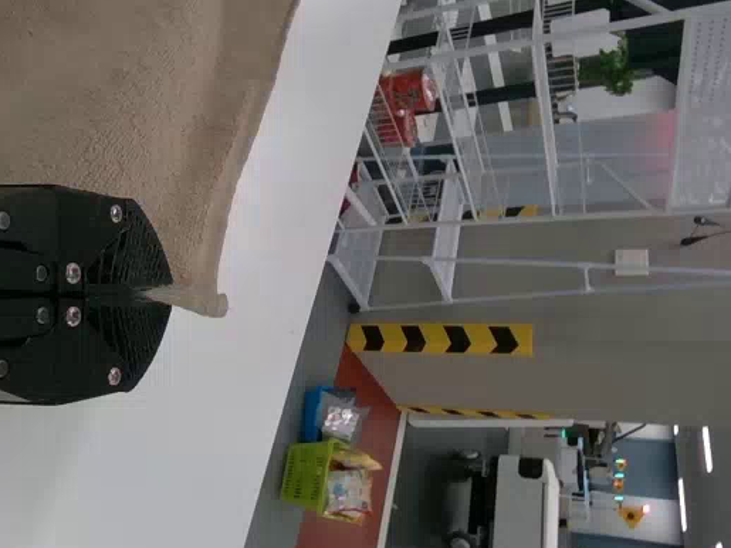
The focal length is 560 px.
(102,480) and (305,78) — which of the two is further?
(305,78)

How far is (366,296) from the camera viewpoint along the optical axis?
2.50m

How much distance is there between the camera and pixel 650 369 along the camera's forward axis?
2.15 m

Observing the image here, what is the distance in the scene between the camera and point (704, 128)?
60.54 inches

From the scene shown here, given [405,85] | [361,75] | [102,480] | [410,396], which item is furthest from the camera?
[410,396]

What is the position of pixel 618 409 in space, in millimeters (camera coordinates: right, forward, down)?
(1130, 2489, 608)

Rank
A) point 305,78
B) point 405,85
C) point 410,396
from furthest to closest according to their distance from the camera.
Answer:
point 410,396 → point 405,85 → point 305,78

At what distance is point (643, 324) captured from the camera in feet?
6.69

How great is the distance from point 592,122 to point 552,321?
111.6 centimetres

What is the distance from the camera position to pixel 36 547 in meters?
0.27

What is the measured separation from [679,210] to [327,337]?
4.449ft

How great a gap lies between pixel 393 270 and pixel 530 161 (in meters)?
0.79

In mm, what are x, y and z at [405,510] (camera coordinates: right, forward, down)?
(225, 3123, 1342)

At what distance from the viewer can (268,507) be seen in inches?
73.72

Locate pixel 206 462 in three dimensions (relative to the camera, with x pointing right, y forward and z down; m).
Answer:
(-0.114, 0.395, 0.135)

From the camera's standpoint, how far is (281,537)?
1941mm

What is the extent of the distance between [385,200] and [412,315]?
1.906ft

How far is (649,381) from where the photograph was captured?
222.5cm

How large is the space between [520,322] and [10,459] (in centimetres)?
211.8

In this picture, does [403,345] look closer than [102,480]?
No

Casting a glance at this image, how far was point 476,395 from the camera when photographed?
2.66m

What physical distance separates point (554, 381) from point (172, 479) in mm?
2250

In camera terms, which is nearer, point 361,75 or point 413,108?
point 361,75
